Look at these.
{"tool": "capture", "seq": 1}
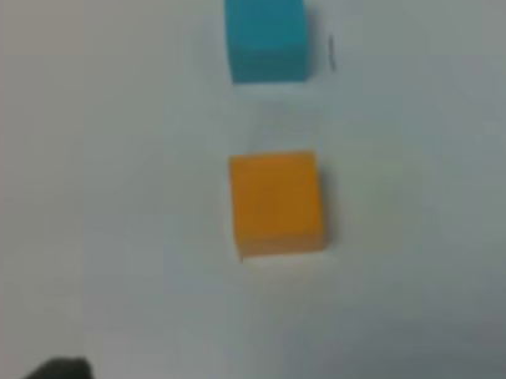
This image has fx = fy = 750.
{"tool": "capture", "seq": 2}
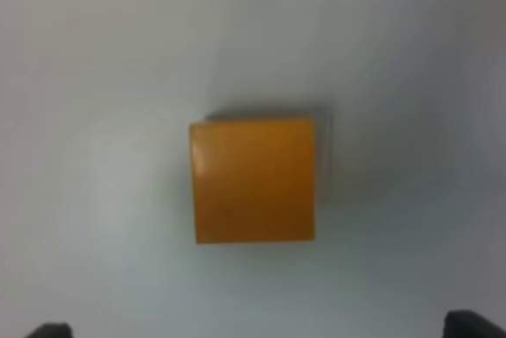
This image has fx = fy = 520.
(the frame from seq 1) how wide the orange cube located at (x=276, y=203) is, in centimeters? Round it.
4 centimeters
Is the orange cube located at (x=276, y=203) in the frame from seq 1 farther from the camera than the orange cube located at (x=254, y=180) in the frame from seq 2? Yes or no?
yes
